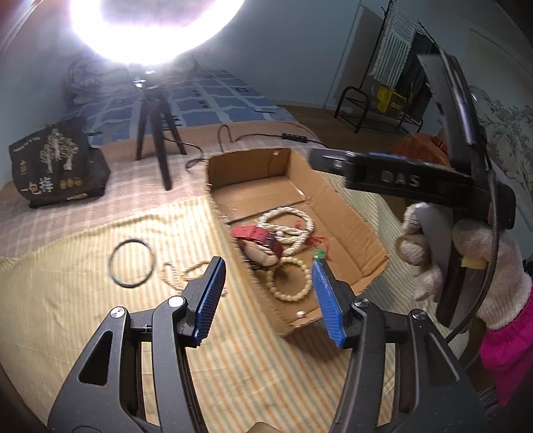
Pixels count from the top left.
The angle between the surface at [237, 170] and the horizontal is 81 deg.
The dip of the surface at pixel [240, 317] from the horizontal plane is 0 deg.
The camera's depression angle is 47 deg.
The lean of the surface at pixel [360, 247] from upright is 7 deg.
